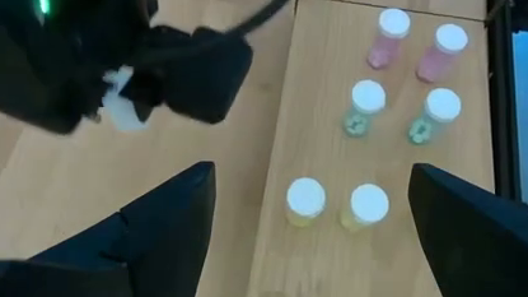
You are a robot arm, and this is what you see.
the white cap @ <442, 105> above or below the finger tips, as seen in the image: Above
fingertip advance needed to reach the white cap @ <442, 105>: 21 cm
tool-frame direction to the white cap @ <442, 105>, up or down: Down
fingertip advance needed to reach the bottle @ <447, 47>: 25 cm
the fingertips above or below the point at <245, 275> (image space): Above
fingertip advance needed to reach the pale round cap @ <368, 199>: 16 cm
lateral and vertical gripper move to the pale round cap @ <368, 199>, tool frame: 5 cm right, 10 cm down
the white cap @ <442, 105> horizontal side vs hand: Right
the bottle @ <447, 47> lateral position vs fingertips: 13 cm right
